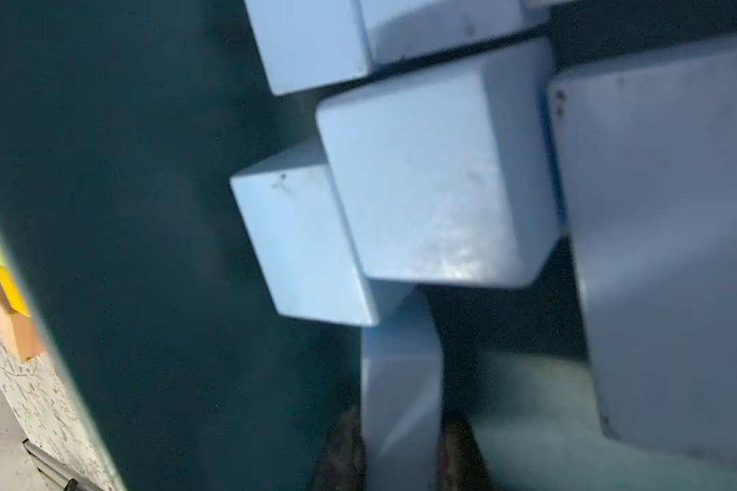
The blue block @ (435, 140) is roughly 1.3 inches across.
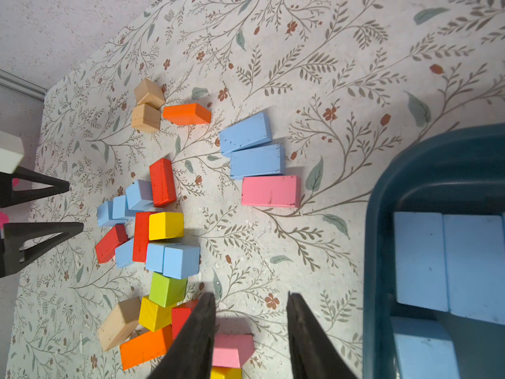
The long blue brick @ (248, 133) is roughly 1.2 inches across.
